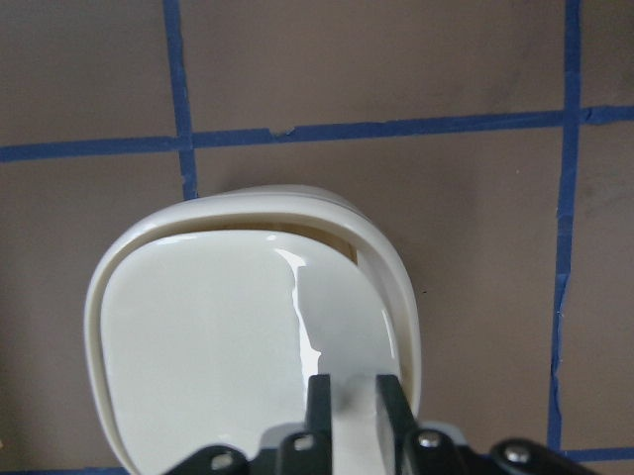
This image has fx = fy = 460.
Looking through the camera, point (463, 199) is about 291 mm away.
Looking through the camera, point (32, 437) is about 336 mm away.
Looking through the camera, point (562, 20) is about 270 mm away.
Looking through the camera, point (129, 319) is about 172 mm away.
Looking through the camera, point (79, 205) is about 300 mm away.
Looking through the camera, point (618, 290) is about 300 mm away.
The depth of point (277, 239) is 159 mm.
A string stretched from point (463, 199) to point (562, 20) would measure 119 mm.
